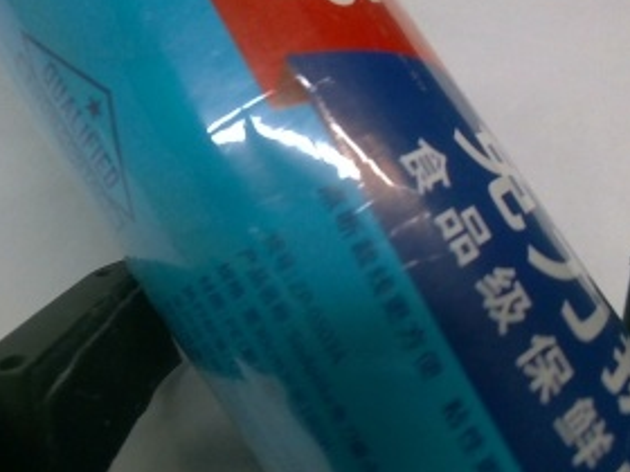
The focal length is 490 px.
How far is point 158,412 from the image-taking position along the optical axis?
10.1 cm

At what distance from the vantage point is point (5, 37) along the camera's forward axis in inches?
2.56

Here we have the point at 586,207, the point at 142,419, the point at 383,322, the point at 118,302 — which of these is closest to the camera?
the point at 383,322

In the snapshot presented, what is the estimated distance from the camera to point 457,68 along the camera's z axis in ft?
0.440

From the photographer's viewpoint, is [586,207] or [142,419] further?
[586,207]

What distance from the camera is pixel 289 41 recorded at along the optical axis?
51 mm

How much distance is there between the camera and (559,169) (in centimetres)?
13.7

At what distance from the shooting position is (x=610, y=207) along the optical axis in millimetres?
139

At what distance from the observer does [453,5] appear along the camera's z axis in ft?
0.453

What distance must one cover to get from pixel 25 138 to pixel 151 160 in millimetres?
64

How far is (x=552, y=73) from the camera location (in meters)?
0.143

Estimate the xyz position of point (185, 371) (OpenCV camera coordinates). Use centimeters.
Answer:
(-2.6, 2.8, 10.0)

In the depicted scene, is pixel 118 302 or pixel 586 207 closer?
pixel 118 302

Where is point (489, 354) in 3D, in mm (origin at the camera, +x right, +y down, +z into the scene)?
(19, 13, 51)

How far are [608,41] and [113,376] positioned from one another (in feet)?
0.556

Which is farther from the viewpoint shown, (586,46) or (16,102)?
(586,46)

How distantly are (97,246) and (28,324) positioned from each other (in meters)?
0.036

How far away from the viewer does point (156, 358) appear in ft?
0.275

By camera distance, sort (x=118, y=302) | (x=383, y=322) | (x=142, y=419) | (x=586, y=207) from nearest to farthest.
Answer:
(x=383, y=322), (x=118, y=302), (x=142, y=419), (x=586, y=207)

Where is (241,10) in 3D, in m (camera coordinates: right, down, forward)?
(-0.008, -0.024, 0.051)

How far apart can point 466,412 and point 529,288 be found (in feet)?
0.051

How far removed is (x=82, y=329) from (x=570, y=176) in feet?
0.427

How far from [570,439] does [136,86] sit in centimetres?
6.5
